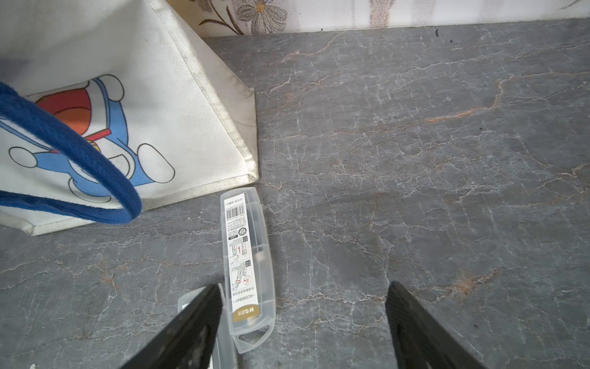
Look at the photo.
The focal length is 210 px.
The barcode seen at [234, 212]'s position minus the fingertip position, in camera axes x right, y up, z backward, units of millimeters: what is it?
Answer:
(-70, 18, -130)
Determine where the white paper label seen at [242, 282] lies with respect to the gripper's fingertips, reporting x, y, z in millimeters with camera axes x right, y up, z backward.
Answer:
(-53, -40, -100)
